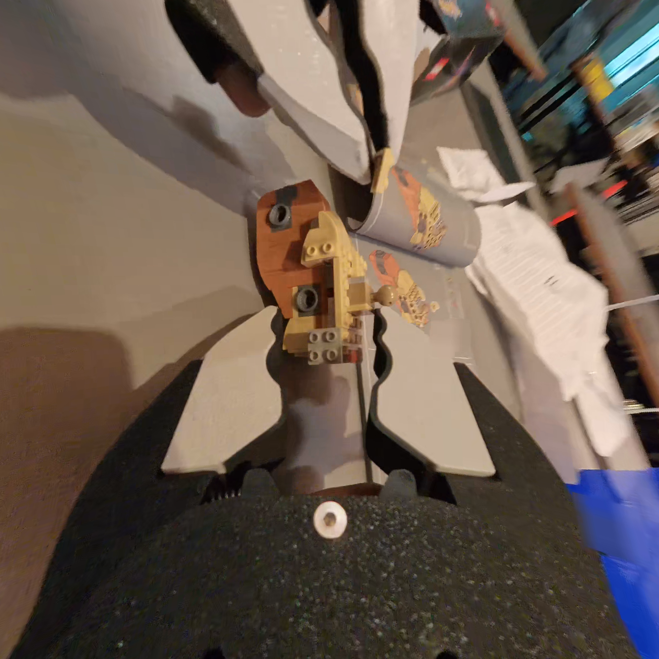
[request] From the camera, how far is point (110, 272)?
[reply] about 4.8 inches
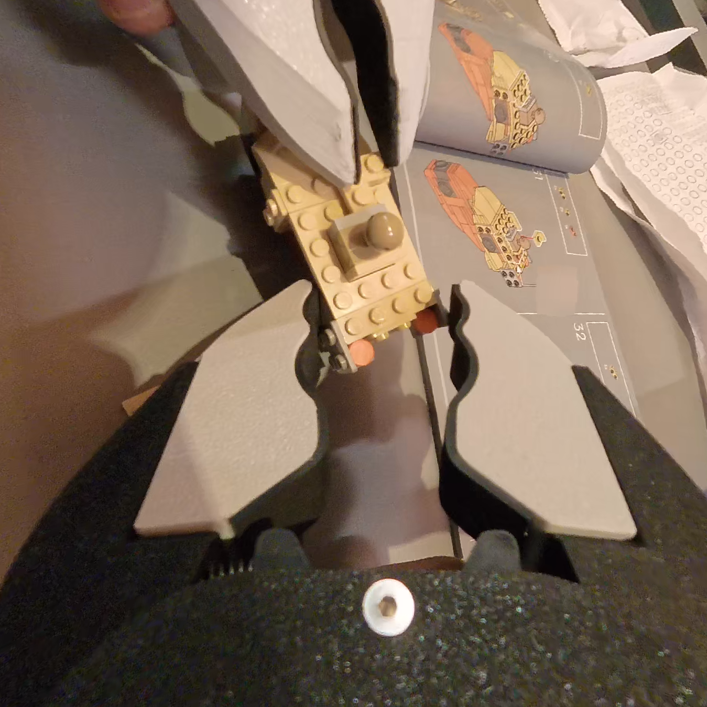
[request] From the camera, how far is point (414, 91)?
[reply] about 4.1 inches
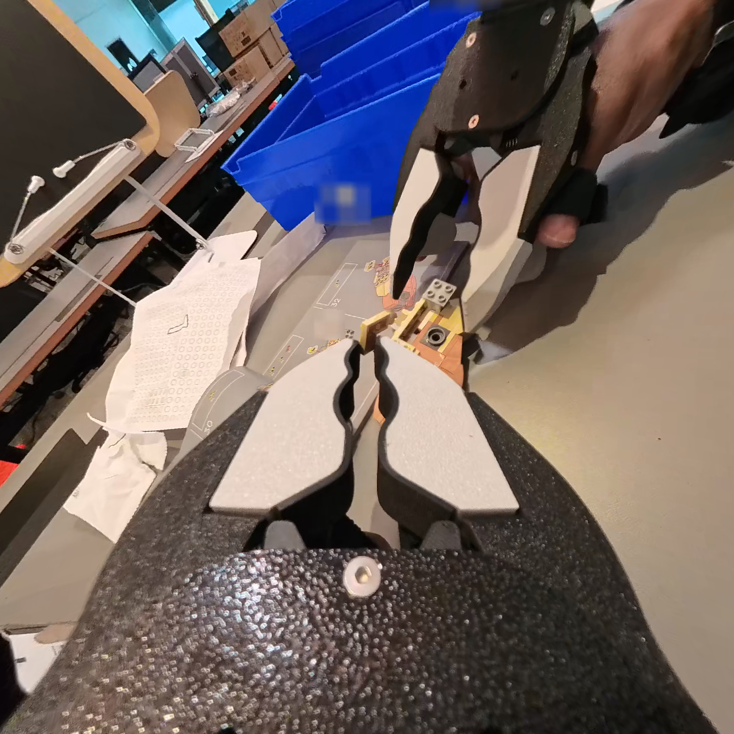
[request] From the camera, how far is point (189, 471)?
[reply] about 2.8 inches
